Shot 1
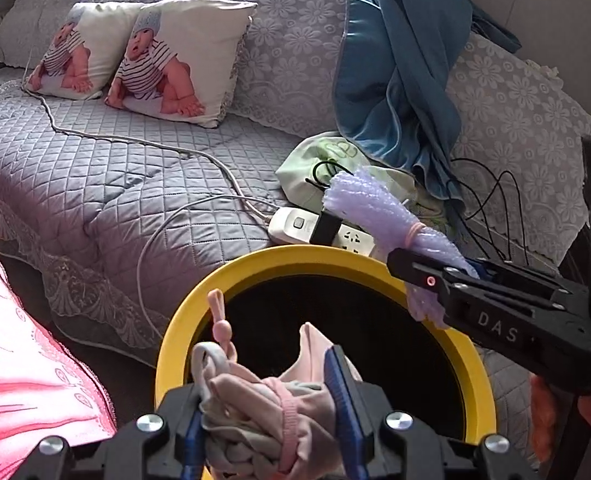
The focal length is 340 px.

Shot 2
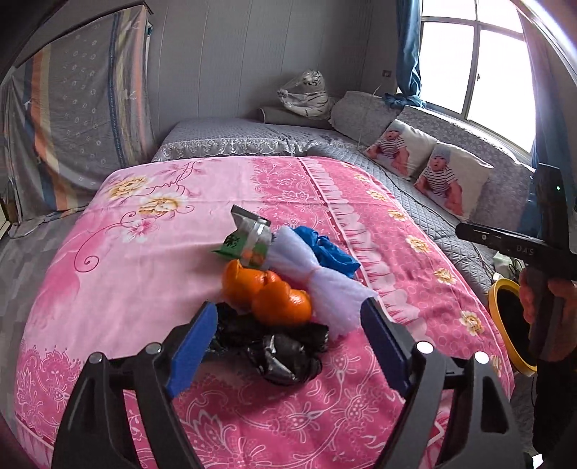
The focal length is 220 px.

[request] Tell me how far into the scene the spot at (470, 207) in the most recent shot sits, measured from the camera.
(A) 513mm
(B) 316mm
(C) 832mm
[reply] C
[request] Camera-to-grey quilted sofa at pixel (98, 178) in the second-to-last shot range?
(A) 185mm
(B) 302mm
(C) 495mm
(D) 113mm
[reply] C
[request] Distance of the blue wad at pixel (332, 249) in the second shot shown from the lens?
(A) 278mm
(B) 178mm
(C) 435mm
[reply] A
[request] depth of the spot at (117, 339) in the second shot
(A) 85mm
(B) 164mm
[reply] B
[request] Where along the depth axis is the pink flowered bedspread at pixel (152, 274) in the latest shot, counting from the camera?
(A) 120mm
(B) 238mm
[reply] B
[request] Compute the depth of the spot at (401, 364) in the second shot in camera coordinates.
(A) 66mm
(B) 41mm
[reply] A
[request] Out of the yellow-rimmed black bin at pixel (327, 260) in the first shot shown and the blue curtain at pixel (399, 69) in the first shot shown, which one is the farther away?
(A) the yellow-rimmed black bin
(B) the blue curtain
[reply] B
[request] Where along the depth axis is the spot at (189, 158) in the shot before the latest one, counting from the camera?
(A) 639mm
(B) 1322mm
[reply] A
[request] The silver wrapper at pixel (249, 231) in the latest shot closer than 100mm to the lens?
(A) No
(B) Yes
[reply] A
